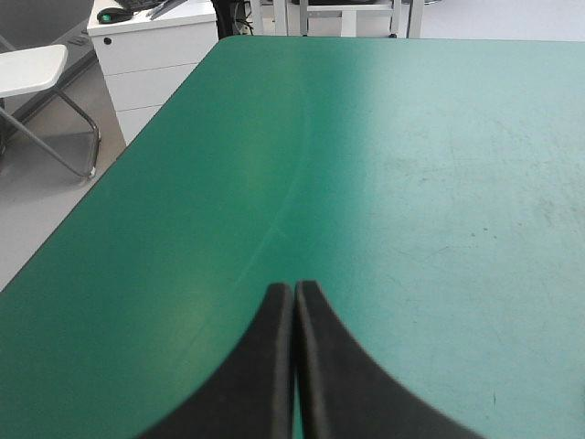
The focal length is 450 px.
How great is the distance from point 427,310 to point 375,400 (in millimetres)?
276

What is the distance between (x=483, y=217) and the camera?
0.40 meters

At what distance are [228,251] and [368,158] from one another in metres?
0.19

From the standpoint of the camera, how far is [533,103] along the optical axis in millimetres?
549

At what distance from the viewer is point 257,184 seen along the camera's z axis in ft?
1.46

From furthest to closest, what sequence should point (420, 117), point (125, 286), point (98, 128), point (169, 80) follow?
1. point (98, 128)
2. point (169, 80)
3. point (420, 117)
4. point (125, 286)

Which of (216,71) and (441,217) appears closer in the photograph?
(441,217)

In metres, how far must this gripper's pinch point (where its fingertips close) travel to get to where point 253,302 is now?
0.22

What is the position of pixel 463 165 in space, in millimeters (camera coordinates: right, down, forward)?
(177, -32, 458)

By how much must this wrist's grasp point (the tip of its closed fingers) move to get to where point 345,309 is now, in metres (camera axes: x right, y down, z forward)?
(0.040, 0.050, 0.207)

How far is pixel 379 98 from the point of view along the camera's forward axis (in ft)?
1.89

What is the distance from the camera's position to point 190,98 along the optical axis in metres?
0.59

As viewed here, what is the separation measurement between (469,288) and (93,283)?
11.29 inches

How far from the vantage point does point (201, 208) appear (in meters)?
0.42

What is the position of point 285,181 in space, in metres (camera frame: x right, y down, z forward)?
(-0.003, -0.015, 0.447)

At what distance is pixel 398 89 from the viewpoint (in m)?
0.59

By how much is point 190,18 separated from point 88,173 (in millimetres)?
781

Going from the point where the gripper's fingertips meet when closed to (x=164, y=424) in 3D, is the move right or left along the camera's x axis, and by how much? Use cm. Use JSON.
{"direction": "left", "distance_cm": 1.8}

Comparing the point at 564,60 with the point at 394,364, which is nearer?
the point at 394,364

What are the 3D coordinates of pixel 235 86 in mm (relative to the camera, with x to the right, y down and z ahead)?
(-72, -150, 614)

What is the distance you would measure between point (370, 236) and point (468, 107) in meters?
0.26

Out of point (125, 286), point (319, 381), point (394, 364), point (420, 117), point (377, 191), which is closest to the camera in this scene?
point (319, 381)

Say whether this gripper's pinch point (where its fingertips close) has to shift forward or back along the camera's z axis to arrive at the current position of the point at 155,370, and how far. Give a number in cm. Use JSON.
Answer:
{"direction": "forward", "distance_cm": 17.6}

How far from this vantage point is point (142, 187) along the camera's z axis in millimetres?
447

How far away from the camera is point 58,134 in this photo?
6.860 ft

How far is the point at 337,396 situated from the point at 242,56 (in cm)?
67.7

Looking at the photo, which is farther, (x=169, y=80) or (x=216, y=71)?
(x=169, y=80)
